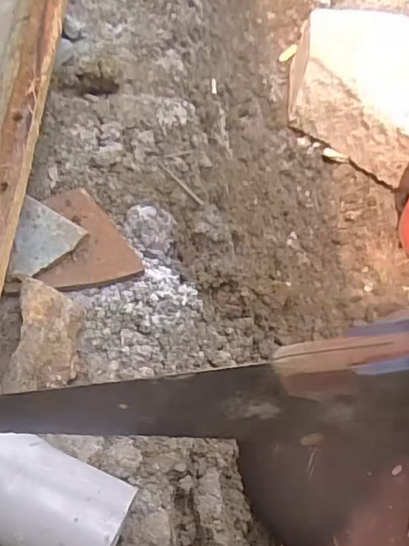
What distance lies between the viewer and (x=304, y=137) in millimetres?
1068

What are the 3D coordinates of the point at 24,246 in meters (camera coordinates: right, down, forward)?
(-0.188, -0.026, 0.552)

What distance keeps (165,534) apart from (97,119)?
0.499 meters

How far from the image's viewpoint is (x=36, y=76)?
1.960 ft

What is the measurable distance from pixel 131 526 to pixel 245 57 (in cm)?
93.5

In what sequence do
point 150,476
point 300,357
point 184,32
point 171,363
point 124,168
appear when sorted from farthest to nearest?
point 184,32, point 124,168, point 171,363, point 150,476, point 300,357

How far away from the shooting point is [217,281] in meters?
0.696

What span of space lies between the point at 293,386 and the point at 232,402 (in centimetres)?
4.4

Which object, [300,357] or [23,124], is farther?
[23,124]

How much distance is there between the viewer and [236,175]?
83.4 centimetres

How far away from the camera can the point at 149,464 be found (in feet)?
1.504

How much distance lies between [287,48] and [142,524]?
1016 millimetres

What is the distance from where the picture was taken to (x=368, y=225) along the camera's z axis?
3.250 ft

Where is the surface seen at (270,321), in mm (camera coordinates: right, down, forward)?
(82, 71, 730)

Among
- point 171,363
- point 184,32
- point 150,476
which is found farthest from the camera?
point 184,32

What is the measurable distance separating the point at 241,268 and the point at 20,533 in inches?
17.77

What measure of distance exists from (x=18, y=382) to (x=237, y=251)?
0.358 m

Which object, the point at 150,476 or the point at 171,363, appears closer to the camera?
the point at 150,476

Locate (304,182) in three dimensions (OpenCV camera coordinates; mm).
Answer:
(153, -130, 998)

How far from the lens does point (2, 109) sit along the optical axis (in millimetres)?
566

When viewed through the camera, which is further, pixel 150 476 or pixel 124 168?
pixel 124 168

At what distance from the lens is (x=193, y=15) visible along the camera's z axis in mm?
887

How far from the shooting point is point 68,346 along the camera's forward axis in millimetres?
480
